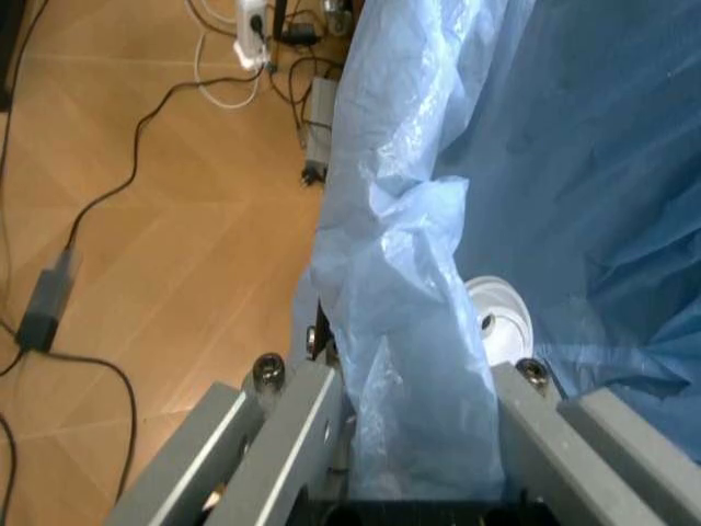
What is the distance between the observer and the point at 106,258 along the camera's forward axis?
0.82 meters

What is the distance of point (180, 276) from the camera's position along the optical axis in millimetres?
841

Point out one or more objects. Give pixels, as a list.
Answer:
- trash bin (570, 166)

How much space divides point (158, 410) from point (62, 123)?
2.104 ft

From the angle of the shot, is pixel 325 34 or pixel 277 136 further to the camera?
pixel 325 34

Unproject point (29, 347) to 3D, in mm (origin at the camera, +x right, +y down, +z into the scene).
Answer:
(-653, 135, 711)

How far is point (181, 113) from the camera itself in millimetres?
1007

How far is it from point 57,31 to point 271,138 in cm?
65.9

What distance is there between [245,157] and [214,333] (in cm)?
39.3

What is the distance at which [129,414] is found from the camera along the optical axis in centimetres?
71.6

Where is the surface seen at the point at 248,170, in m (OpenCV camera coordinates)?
(-0.286, -0.187, 0.986)

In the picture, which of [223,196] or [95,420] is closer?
[95,420]

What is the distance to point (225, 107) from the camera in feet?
3.43

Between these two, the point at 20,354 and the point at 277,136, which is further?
the point at 277,136

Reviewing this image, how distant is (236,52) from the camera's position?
1.13 m

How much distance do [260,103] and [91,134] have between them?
1.474 ft

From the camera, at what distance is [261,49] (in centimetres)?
108.8

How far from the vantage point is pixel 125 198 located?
88.1 centimetres
